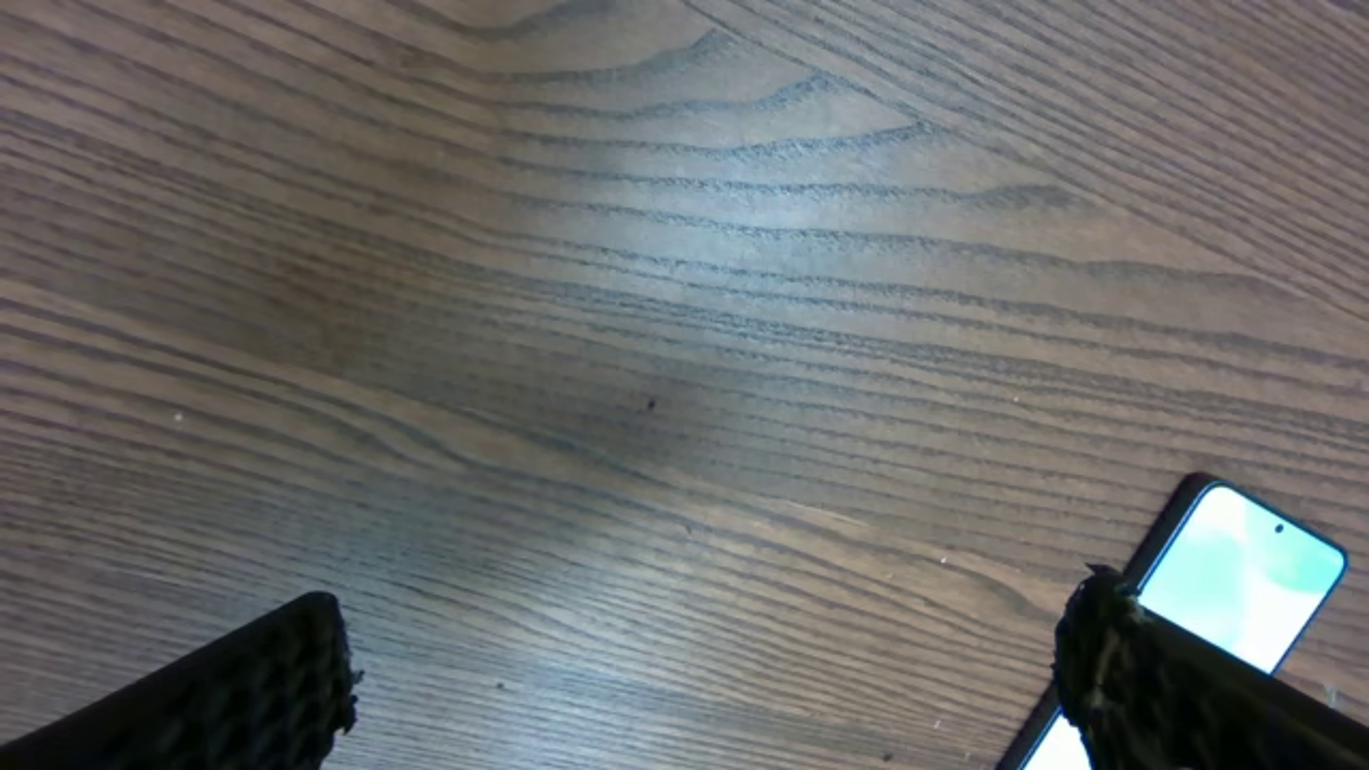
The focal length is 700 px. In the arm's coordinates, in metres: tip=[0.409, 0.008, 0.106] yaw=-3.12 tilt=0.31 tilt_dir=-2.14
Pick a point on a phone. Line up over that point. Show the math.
Phone: pixel (1233, 570)
Spot straight below the gripper: (618, 425)
Offset right in the picture ~ 0.216 m
Offset up in the picture ~ -0.058 m
Picture right, in the arm's axes = (cos(yaw), sin(yaw)) = (cos(-3.12), sin(-3.12)) = (-1.000, -0.022)
Picture up, in the arm's axes = (-sin(yaw), cos(yaw)) = (0.022, -1.000)
Move = offset right * picture right + offset up * picture up = 0.216 * (-1.000, -0.022) + (-0.058) * (0.022, -1.000) = (-0.217, 0.053) m
Goal = tip + move = (0.409, 0.008) + (-0.217, 0.053) = (0.192, 0.061) m
Length of the move = sqrt((-0.217)**2 + 0.053**2) = 0.223 m
Already lined up (within 0.02 m)? 0.223 >= 0.02, so no
